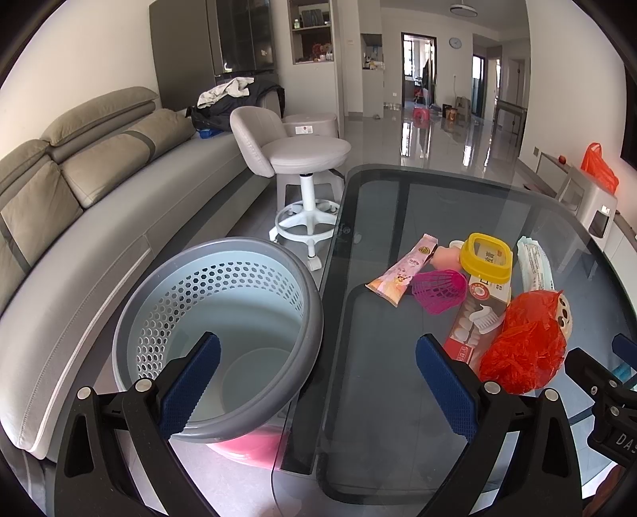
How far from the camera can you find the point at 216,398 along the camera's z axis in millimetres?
330

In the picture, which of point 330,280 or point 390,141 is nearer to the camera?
point 330,280

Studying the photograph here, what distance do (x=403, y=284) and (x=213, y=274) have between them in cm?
26.9

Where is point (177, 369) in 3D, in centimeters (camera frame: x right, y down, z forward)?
(-5.1, 3.8, 7.2)

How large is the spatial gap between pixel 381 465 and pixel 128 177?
1211 millimetres

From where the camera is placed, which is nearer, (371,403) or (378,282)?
(371,403)

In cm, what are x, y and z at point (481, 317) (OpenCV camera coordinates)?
(15.5, 4.8, 19.2)

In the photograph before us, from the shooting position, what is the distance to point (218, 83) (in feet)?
3.616

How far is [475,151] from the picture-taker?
2375mm

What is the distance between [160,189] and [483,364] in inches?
27.48

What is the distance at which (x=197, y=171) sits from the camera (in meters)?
0.624

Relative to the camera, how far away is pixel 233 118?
23.61 inches

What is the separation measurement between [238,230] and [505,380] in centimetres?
116.4

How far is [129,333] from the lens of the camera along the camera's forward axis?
0.766 ft

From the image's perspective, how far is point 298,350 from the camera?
0.193 m

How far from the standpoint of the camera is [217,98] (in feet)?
2.960

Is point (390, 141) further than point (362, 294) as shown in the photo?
Yes

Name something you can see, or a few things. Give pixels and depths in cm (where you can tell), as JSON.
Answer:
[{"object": "grey sofa", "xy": [80, 199]}, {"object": "pink snack wrapper", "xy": [401, 275], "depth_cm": 26.1}, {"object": "grey perforated bin", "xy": [249, 321], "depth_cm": 40.0}, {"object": "white stool", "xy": [305, 158], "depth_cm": 67.2}]
